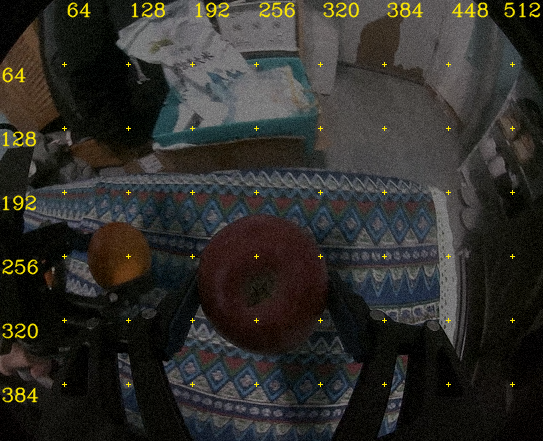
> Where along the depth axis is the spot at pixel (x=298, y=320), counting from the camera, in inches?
3.3 inches
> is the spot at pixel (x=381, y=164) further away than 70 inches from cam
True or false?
false
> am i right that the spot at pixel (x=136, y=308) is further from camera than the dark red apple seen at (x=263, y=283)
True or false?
true
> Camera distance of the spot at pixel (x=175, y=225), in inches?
11.0 inches
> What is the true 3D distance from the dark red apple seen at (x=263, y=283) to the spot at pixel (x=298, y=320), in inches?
0.9 inches
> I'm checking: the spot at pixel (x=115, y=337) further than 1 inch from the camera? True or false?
true
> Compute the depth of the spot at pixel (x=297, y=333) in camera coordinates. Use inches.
3.3 inches
